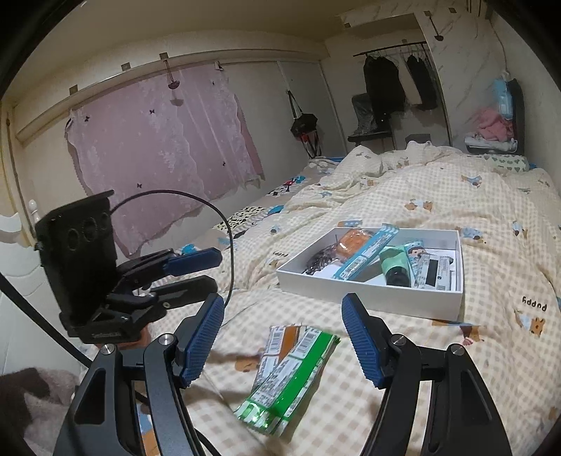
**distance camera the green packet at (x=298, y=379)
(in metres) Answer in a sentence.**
From the lens, the green packet at (x=298, y=379) is about 0.159 metres away.

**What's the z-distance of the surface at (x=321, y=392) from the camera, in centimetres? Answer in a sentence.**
Looking through the camera, the surface at (x=321, y=392) is about 15.1 centimetres away.

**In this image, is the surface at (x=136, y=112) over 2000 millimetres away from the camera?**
No.

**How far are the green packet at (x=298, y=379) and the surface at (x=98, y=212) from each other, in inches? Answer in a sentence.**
The green packet at (x=298, y=379) and the surface at (x=98, y=212) are 9.4 inches apart.

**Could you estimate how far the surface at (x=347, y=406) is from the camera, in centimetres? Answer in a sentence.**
Looking through the camera, the surface at (x=347, y=406) is about 13.1 centimetres away.

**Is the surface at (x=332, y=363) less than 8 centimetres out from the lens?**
No.

